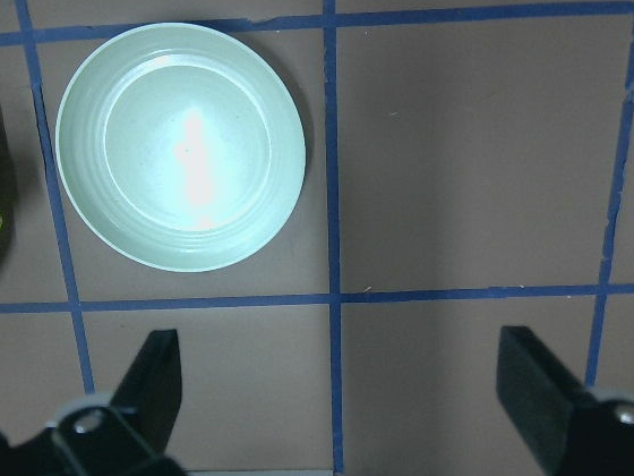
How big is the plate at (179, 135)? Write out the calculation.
True span ≈ 19.7 cm
Edges: (89, 56), (271, 238)
Apparent span = √((271 - 89)² + (238 - 56)²) = 257 px
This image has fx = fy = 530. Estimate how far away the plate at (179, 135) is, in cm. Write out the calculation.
Distance = focal length · true span / apparent span = 530 · 19.7 / 257 = 40.6 cm
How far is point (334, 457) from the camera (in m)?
0.529
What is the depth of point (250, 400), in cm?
51.1
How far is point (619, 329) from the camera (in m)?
0.482
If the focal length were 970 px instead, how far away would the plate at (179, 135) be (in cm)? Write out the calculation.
Distance = focal length · true span / apparent span = 970 · 19.7 / 257 = 74.4 cm
